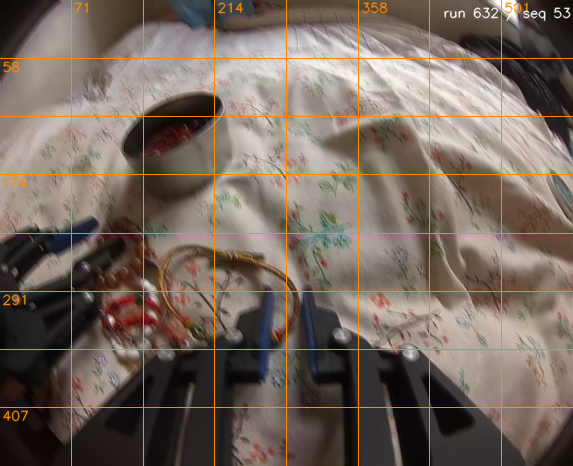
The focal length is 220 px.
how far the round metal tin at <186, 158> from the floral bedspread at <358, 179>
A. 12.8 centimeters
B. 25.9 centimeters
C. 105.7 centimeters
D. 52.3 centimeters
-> A
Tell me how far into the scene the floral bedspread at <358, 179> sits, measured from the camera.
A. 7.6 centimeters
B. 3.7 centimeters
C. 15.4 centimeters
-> C
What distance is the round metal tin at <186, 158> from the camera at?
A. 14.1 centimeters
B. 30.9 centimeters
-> A
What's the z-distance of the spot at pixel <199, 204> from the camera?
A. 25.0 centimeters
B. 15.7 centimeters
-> B
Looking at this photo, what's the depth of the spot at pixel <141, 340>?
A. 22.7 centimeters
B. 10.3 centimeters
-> B
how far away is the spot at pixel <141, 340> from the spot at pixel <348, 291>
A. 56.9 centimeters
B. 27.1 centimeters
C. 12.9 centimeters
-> C
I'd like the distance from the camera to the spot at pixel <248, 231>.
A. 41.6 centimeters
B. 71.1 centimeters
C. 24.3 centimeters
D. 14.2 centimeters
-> D
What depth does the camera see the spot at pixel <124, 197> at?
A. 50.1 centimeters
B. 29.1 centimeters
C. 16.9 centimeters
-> C
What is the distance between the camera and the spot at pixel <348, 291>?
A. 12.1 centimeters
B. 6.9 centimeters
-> A
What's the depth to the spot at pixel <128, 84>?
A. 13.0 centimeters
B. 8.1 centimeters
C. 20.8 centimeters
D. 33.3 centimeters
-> D
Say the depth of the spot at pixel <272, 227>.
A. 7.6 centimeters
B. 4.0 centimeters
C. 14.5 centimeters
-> C
